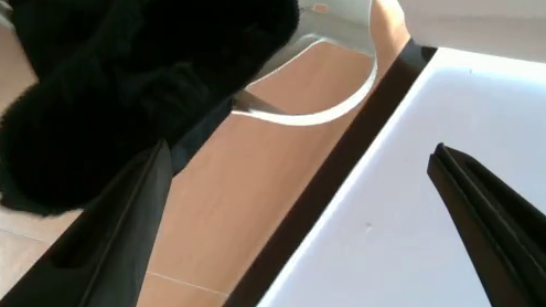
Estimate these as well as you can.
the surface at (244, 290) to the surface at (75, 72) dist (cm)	80.0
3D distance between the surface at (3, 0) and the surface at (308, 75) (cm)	62.4
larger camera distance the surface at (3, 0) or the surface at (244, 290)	surface at (244, 290)
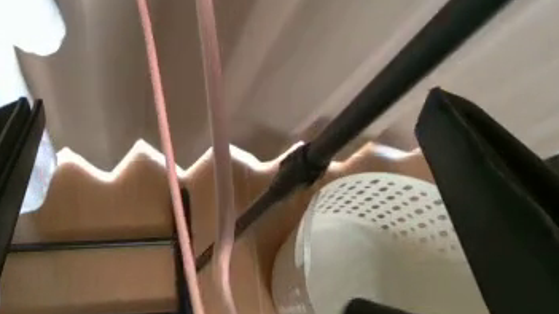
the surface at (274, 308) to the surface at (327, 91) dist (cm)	55.4
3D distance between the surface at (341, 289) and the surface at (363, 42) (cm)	69.1
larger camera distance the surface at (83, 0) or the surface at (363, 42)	surface at (363, 42)
